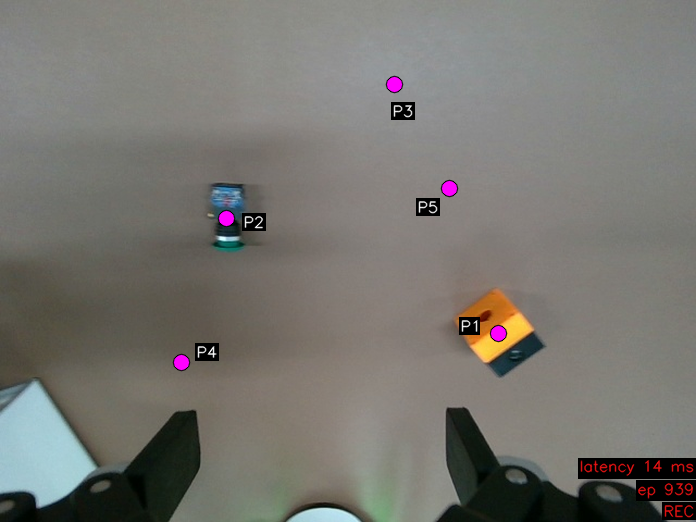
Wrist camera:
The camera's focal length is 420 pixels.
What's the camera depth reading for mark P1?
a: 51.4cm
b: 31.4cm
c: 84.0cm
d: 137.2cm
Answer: a
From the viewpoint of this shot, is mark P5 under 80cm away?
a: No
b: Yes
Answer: b
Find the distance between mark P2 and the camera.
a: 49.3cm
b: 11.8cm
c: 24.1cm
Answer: a
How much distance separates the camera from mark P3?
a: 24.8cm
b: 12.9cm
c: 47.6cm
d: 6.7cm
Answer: c
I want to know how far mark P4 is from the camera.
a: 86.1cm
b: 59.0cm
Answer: b
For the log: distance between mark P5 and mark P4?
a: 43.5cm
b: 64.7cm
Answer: a
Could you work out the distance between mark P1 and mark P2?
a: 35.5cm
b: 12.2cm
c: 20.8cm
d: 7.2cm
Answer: a
